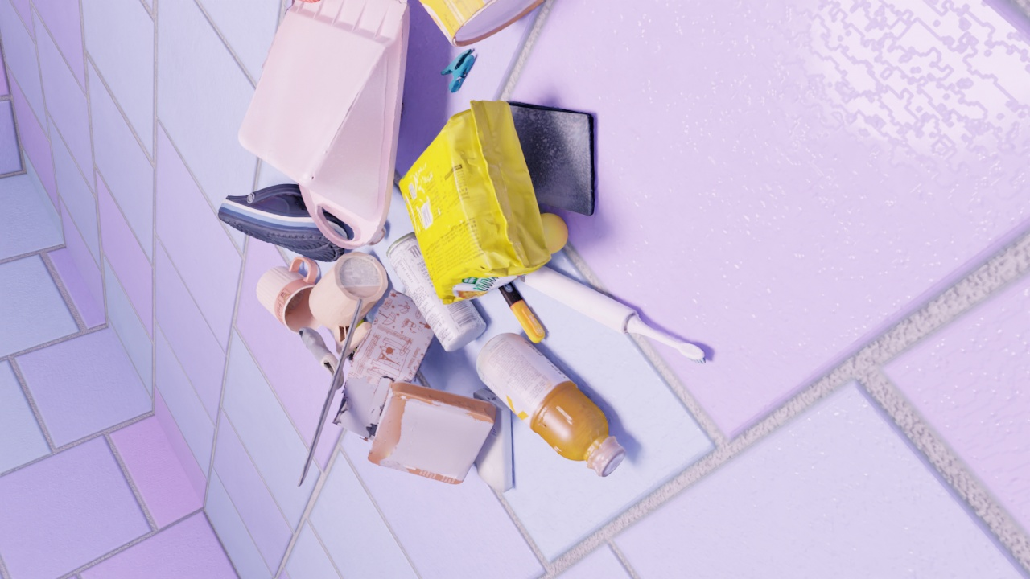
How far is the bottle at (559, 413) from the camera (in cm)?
78.8
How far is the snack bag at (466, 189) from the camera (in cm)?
73.1
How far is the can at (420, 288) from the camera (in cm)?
89.6
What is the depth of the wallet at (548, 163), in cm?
71.0
